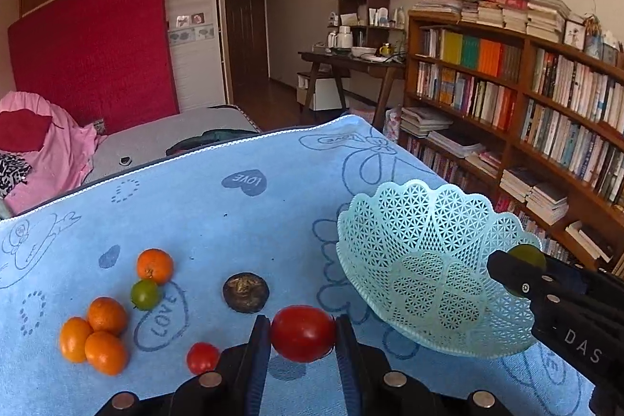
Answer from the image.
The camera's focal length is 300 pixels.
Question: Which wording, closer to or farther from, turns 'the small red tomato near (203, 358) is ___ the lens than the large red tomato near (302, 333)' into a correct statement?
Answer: Farther from.

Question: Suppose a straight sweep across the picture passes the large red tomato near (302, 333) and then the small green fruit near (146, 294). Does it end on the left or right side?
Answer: Left.

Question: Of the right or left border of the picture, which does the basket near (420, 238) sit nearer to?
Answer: Right.

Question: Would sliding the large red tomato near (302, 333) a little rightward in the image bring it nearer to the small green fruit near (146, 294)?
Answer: No.

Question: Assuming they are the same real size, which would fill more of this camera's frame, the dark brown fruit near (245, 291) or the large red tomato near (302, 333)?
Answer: The large red tomato.

